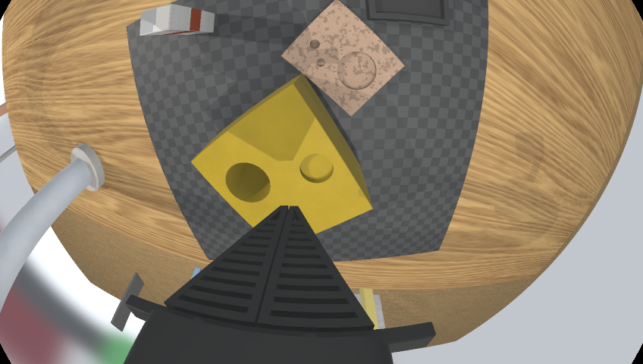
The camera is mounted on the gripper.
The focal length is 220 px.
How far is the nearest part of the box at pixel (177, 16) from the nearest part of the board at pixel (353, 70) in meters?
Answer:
0.078 meters
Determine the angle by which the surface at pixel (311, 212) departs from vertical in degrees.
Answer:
90°
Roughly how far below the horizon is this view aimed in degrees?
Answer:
57°
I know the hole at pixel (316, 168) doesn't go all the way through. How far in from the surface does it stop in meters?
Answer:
0.005 meters
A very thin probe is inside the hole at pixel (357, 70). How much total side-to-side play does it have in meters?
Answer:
0.038 meters
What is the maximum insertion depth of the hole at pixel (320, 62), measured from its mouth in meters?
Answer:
0.004 meters
